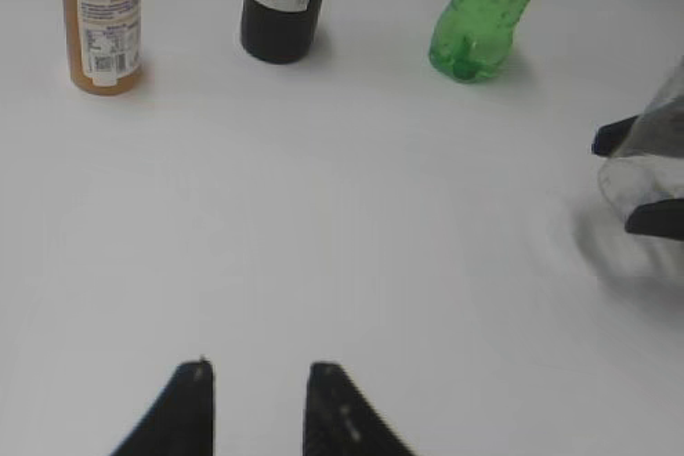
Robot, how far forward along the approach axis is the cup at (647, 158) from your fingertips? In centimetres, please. 24.9 centimetres
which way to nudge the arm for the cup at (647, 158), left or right Right
